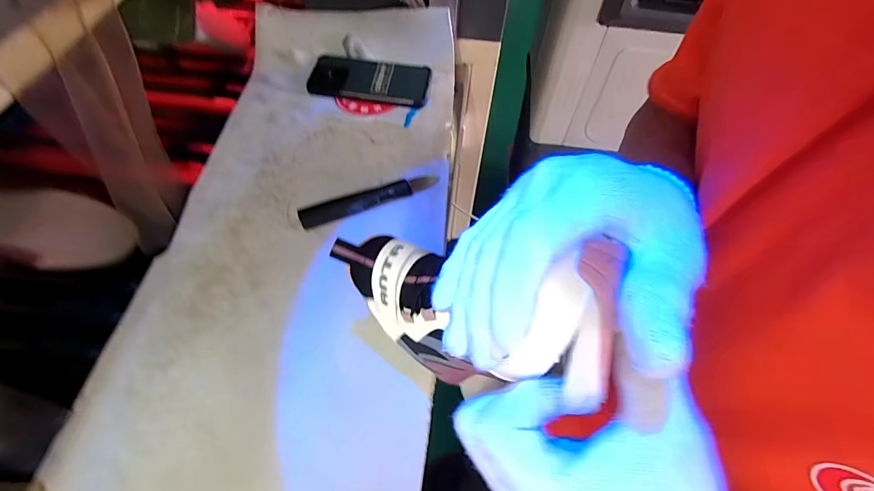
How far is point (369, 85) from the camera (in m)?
0.57
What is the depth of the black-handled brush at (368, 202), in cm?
48.0
